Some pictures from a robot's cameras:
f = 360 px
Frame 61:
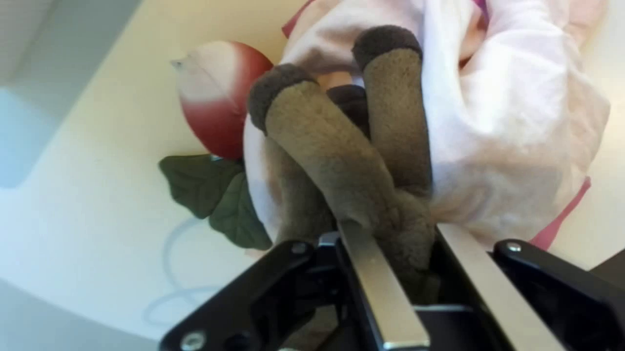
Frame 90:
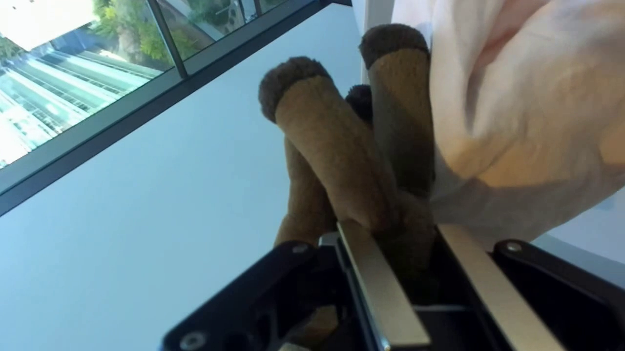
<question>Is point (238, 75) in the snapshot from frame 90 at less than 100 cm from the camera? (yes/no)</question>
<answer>No.</answer>
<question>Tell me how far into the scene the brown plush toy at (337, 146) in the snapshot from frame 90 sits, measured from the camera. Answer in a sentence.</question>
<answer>The z-distance from the camera to the brown plush toy at (337, 146) in the snapshot from frame 90 is 12.2 cm.</answer>
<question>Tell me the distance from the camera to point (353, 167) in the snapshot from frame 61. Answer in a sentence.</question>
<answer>The range from the camera to point (353, 167) in the snapshot from frame 61 is 12.3 cm.</answer>
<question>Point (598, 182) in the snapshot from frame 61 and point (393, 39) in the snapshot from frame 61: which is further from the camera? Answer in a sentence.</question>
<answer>Comparing point (393, 39) in the snapshot from frame 61 and point (598, 182) in the snapshot from frame 61, the more distant object is point (598, 182) in the snapshot from frame 61.</answer>
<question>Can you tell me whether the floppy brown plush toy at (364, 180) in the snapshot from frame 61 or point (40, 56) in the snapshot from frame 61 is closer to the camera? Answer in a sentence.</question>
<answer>Looking at the floppy brown plush toy at (364, 180) in the snapshot from frame 61 and point (40, 56) in the snapshot from frame 61, the camera sits closer to the floppy brown plush toy at (364, 180) in the snapshot from frame 61.</answer>
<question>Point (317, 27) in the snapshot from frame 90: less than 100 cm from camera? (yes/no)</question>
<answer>No.</answer>
